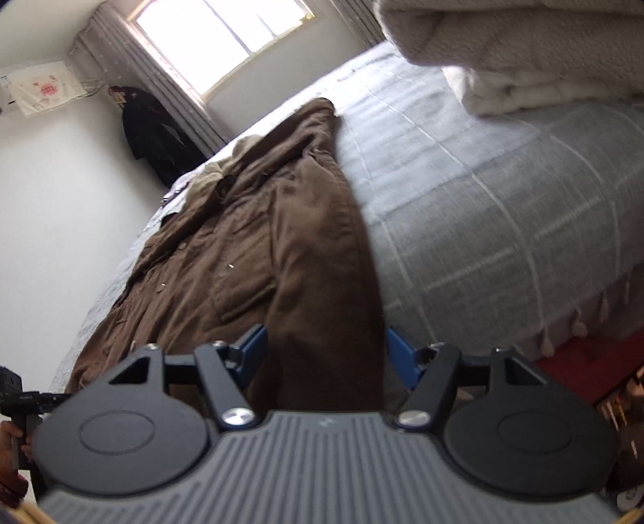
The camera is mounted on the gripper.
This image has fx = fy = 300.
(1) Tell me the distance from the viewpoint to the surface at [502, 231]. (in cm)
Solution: 14.9
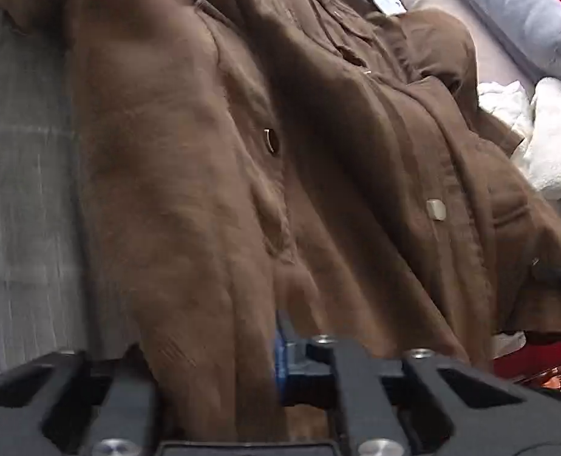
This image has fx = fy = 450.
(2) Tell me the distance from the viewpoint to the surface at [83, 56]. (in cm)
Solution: 11.0
